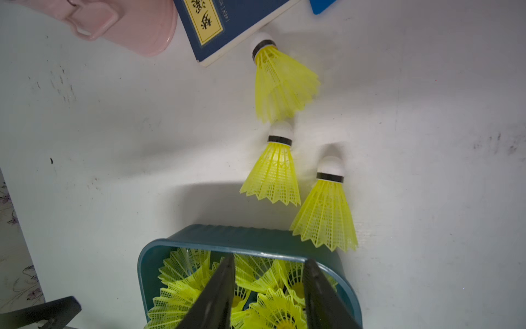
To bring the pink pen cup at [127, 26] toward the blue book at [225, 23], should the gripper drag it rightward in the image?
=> Yes
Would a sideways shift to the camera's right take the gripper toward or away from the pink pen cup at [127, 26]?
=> Away from
